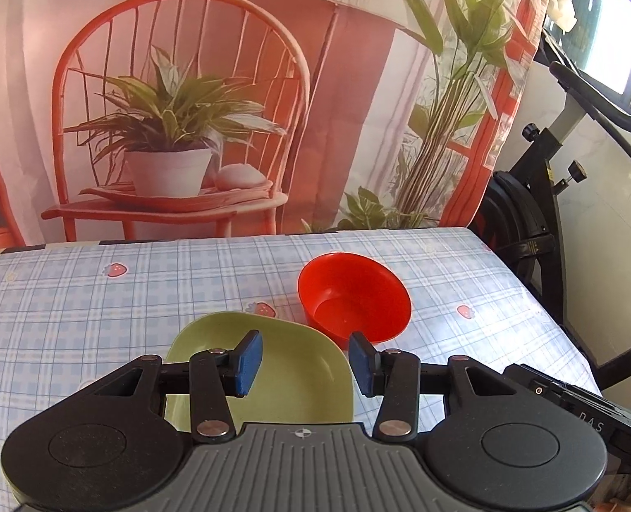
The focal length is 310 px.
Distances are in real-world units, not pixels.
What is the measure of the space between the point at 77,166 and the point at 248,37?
328 mm

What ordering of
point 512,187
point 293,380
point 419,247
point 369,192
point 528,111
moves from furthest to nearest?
point 528,111, point 512,187, point 369,192, point 419,247, point 293,380

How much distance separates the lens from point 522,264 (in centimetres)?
69.1

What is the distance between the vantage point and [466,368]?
0.272ft

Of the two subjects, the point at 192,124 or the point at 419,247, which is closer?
the point at 192,124

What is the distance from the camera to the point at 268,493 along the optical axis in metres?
0.040

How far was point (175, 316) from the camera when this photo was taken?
0.285m

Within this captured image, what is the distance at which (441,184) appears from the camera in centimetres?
65.4

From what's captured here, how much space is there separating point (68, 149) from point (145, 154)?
0.448 feet

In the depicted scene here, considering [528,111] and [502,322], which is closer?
[502,322]

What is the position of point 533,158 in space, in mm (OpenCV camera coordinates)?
(579, -261, 639)

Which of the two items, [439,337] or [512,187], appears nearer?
[439,337]

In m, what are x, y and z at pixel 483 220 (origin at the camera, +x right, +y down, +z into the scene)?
(0.498, -0.108, 0.814)

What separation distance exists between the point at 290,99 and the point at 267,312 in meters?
0.322

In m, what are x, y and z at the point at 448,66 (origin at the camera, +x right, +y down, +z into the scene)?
(0.251, -0.352, 0.456)

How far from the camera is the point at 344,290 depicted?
1.136ft

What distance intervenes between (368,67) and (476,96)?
262 mm

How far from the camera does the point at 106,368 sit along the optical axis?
22.0cm

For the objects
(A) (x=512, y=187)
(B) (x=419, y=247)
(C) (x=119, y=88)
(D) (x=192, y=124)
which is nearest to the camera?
(C) (x=119, y=88)

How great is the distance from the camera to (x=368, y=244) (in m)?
0.452

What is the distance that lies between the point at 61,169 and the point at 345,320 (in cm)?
48.9

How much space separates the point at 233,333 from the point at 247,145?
33.1cm

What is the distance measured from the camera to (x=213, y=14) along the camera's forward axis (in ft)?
0.975
